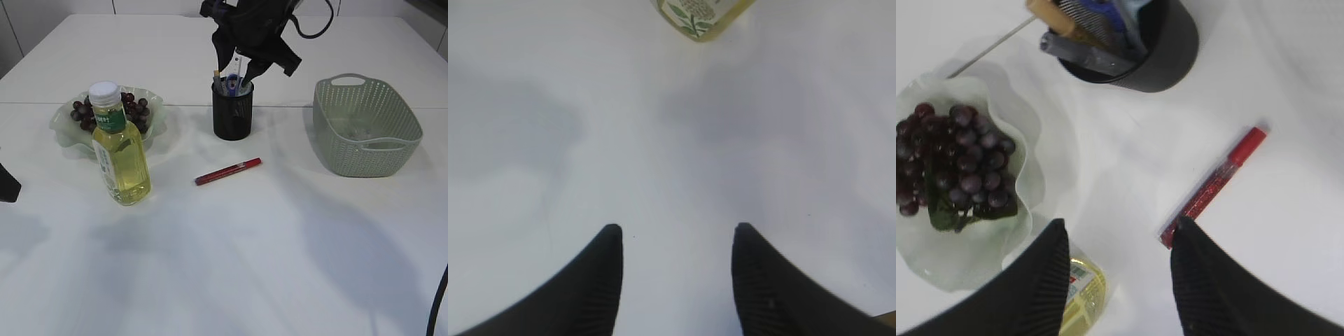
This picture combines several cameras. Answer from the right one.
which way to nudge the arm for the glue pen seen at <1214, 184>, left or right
right
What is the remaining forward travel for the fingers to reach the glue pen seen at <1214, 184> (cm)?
14.8cm
